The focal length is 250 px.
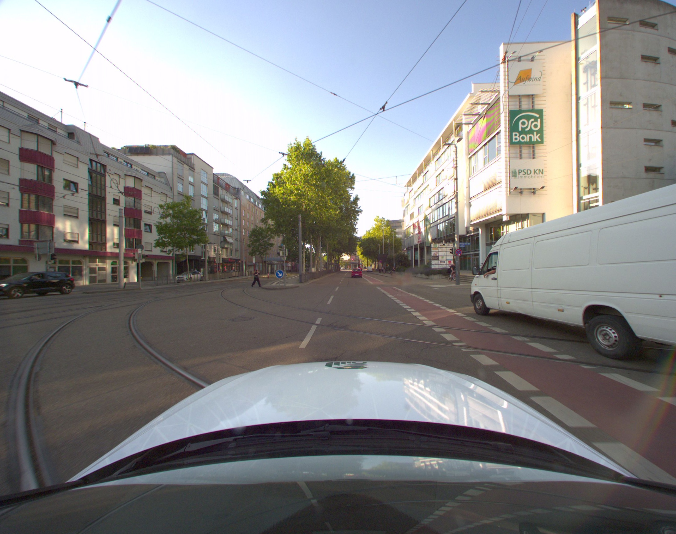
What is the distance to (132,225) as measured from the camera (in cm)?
3428

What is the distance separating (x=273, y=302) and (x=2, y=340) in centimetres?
752

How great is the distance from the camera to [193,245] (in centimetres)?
2776

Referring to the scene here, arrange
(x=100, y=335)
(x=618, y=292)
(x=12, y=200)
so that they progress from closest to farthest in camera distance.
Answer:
(x=618, y=292) < (x=100, y=335) < (x=12, y=200)

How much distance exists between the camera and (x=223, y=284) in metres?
26.6

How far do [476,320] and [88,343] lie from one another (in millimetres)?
9470

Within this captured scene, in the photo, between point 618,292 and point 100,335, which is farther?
point 100,335

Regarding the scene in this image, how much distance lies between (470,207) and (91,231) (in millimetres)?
49343

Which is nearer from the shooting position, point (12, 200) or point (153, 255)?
point (12, 200)

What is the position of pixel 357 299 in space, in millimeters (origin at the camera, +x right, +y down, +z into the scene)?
(694, 1604, 12174)

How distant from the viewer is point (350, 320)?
7416 mm

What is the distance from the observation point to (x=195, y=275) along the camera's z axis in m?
33.7

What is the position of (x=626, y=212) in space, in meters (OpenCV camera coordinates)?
(4.40, -0.81, 3.92)

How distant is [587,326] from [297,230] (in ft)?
82.4

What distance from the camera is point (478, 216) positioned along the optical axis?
34090 mm

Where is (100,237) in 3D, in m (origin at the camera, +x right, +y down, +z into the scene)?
(-29.48, -3.37, 30.81)

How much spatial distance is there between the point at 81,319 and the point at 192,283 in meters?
20.2

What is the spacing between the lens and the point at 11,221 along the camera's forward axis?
22294mm

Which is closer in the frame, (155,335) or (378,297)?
(155,335)

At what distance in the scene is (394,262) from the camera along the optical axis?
5315 cm

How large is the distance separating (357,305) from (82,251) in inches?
1309

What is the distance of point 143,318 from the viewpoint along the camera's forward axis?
827cm

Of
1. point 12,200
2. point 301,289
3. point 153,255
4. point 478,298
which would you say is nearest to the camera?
point 478,298
